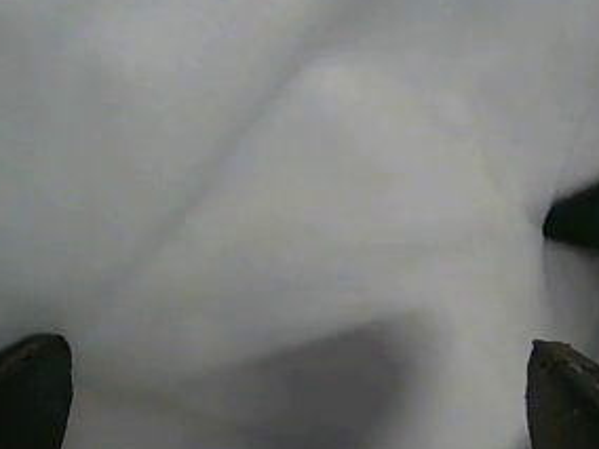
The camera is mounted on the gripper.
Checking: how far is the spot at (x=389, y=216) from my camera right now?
The spot at (x=389, y=216) sits 18.5 cm from the camera.
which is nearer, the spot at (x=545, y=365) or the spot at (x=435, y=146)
Checking the spot at (x=545, y=365) against the spot at (x=435, y=146), the one with less depth is the spot at (x=545, y=365).
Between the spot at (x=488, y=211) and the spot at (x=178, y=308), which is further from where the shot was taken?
Of the spot at (x=178, y=308) and the spot at (x=488, y=211), the one with the larger depth is the spot at (x=488, y=211).
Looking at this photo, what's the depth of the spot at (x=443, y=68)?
From the viewpoint of this photo, the spot at (x=443, y=68) is 19.5 cm away.
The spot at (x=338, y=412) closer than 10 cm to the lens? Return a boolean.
false
